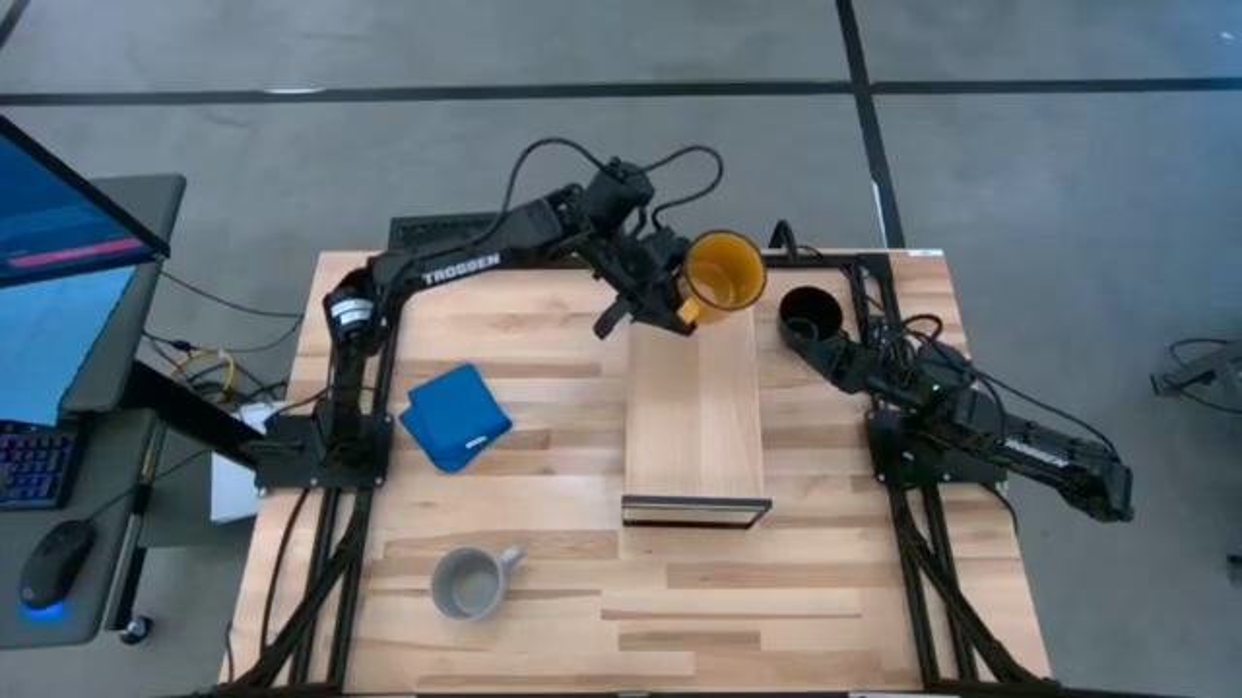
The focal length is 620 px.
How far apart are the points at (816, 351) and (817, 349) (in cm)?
0.4
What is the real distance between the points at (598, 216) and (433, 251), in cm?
19.8
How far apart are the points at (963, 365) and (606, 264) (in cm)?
47.3
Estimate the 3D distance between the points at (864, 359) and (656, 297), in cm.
28.1
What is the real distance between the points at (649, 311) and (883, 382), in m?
0.346
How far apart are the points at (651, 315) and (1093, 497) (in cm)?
65.6
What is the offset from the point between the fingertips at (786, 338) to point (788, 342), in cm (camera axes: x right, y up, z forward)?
0.1, -0.6, -0.8
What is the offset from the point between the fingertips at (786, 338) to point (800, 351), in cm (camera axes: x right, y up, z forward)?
1.5, -2.0, -1.5
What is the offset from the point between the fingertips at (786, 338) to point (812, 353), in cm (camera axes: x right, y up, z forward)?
3.0, -2.2, -2.0
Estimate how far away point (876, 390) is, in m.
0.863
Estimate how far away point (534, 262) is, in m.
0.747
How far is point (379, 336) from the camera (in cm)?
71.7
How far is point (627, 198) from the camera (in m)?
0.728
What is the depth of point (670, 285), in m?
0.788
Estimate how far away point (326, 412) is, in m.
0.888
